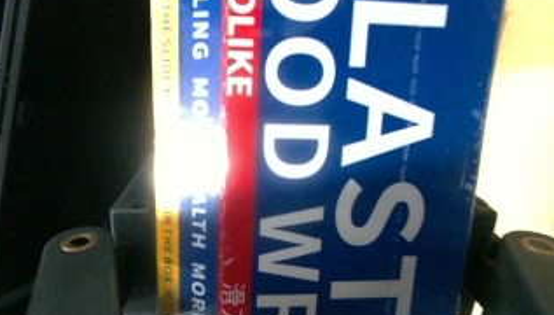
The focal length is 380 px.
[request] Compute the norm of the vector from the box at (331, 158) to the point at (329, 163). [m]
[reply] 0.001
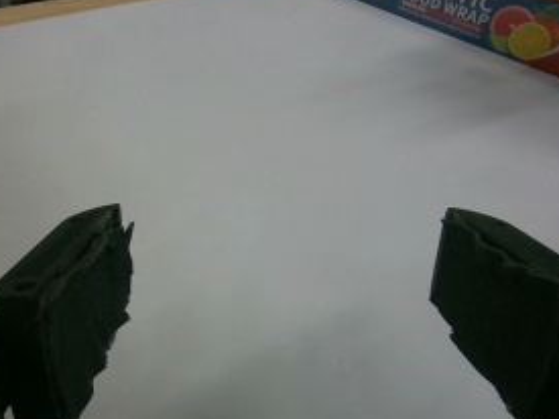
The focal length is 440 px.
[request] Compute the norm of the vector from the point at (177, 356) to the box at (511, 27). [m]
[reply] 0.382
